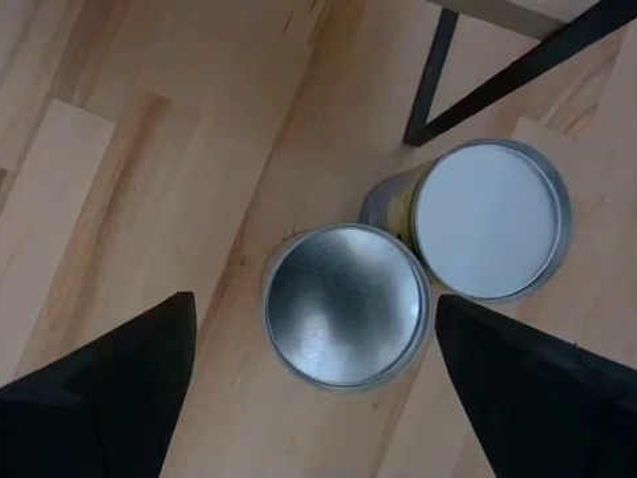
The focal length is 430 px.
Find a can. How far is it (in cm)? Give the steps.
Position in the image: (345, 304)
Edges: (347, 225), (347, 389)
Size in the image = 389 − 225 = 164 px
Actual size ≈ 6.8 cm
Depth = focal length × actual size / size in the image = 430 × 6.8 / 164 = 17.8 cm
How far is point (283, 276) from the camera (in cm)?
17.1
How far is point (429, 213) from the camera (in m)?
0.175
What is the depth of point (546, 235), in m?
0.179
